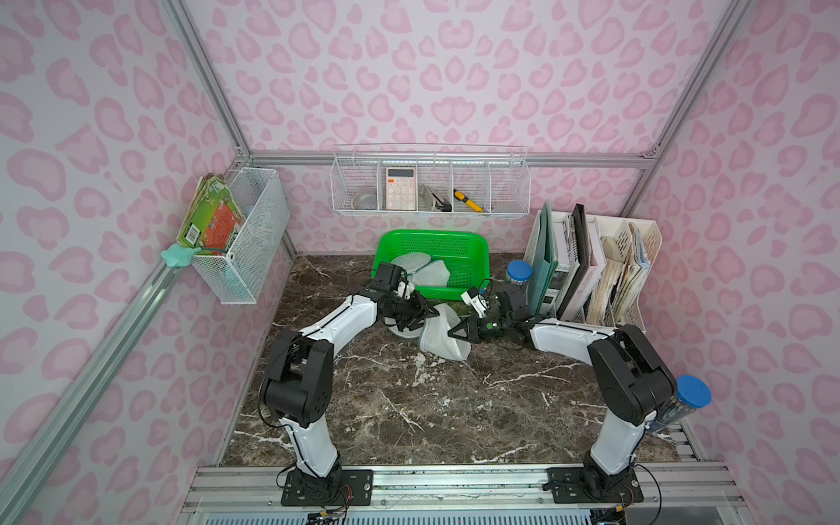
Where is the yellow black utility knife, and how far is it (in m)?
(459, 195), 1.009 m
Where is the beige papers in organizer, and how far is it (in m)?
(620, 279), 0.887 m
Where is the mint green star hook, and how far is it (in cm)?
(177, 256), 64.1 cm
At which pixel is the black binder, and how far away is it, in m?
(579, 219), 0.875 m
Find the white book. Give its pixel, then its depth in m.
(586, 288), 0.902 m
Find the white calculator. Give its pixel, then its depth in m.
(401, 191), 0.969 m
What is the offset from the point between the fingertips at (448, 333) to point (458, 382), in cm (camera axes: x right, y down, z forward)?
2.9, 14.0, 2.2
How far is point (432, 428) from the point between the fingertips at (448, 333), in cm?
24.2
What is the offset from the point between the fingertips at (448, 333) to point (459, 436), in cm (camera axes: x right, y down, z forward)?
2.4, 24.9, -6.4
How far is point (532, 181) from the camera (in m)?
1.055
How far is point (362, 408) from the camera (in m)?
0.870
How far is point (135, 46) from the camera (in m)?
0.626
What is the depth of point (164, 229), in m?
0.661
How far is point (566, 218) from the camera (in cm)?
93.9
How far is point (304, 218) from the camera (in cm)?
115.5
